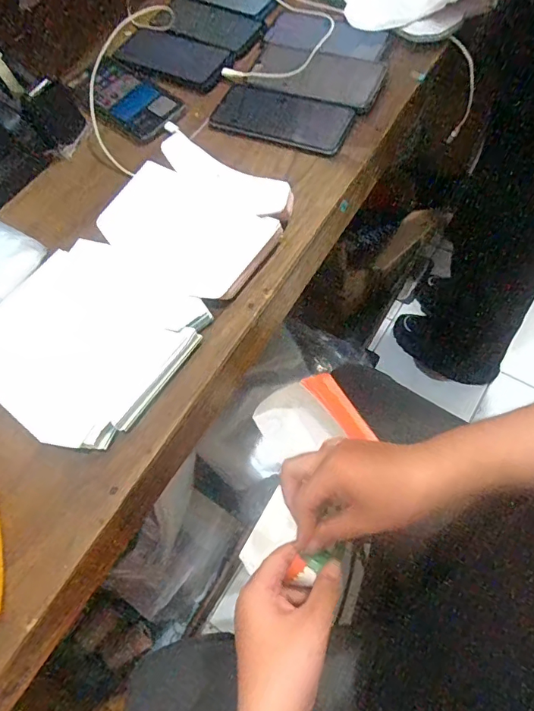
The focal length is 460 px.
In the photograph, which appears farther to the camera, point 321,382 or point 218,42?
point 218,42

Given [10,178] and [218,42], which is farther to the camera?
[218,42]

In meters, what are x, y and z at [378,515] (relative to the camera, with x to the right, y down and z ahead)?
(0.084, 0.121, 0.345)

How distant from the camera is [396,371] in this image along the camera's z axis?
1.233 m

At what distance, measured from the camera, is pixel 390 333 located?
1241 millimetres

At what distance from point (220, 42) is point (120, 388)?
490 mm

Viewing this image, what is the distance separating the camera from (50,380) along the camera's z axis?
0.419 m

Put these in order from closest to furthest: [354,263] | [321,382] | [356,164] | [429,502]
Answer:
[429,502] < [321,382] < [356,164] < [354,263]

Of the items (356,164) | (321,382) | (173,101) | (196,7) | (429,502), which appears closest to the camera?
(429,502)

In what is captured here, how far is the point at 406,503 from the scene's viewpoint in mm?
341

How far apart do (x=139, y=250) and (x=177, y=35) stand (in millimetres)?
357

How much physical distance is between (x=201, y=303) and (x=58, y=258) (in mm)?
165

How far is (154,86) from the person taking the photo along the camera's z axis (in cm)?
58.4

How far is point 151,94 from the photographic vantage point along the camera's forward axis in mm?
579

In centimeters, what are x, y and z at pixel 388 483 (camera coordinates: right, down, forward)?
(9.1, 9.6, 34.2)

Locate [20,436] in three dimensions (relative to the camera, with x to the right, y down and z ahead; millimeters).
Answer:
(-228, 75, 423)

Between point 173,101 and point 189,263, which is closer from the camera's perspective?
point 189,263

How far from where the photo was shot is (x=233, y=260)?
1.486 feet

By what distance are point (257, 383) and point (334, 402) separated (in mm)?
394

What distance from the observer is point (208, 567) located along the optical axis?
32.78 inches

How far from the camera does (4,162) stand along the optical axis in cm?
52.0

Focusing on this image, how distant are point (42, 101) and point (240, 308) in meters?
0.362

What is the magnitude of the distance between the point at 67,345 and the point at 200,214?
0.187 meters
